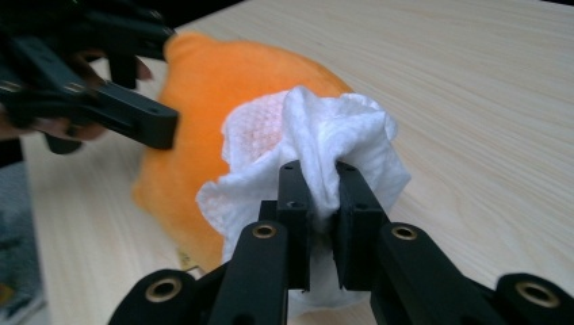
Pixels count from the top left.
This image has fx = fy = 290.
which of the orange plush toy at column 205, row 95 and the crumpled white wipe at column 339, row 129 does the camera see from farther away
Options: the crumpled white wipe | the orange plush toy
the orange plush toy
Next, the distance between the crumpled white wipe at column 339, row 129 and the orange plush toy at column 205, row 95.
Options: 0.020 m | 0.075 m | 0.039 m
0.075 m
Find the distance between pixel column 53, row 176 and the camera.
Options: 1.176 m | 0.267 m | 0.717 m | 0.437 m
0.267 m
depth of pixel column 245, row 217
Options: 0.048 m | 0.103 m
0.103 m
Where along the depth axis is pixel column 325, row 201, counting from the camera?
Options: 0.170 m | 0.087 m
0.087 m
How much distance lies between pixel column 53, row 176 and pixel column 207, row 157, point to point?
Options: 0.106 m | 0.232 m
0.232 m
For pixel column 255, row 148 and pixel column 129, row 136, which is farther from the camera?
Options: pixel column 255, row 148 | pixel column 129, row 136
pixel column 129, row 136
